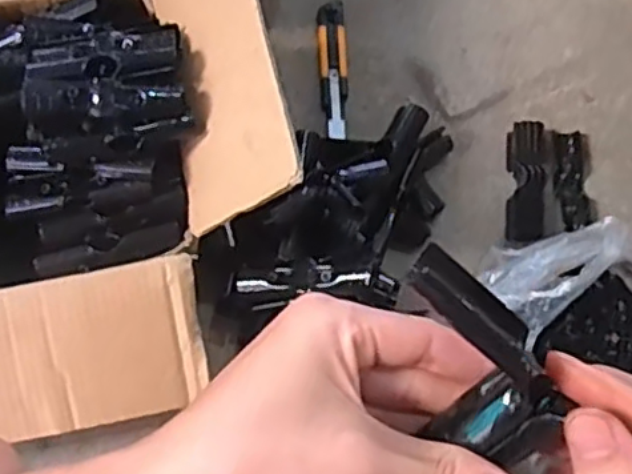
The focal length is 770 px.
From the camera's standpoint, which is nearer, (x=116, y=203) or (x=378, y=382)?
(x=378, y=382)

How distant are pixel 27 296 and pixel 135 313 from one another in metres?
0.095

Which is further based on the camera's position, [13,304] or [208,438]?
[13,304]

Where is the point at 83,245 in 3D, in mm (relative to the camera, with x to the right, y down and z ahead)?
(-209, 8, 684)

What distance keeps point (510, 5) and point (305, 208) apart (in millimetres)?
410

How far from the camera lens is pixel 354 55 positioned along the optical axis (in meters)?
0.904

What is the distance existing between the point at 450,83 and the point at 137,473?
71.9 centimetres

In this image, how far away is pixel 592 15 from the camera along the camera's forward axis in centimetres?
93.4

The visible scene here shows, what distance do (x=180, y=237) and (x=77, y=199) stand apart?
0.317 ft

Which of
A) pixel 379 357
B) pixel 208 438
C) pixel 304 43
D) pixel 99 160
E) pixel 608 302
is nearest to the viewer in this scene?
pixel 208 438

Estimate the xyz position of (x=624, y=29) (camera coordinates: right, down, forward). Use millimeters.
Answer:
(369, -248, 930)

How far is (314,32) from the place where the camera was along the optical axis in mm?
912

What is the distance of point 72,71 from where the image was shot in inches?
25.67

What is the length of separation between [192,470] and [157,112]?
44.8 centimetres

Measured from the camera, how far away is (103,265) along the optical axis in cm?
68.1

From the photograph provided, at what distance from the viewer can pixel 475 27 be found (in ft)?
3.031

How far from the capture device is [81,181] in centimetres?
66.8

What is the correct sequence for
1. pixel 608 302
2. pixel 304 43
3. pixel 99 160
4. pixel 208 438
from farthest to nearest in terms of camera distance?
pixel 304 43 → pixel 608 302 → pixel 99 160 → pixel 208 438

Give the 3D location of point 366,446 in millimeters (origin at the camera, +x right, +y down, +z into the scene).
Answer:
(17, 72, 270)

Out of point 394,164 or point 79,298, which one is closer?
point 79,298

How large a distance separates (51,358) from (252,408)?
0.454 m

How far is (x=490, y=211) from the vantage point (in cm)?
86.0

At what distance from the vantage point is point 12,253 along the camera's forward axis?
0.669 metres
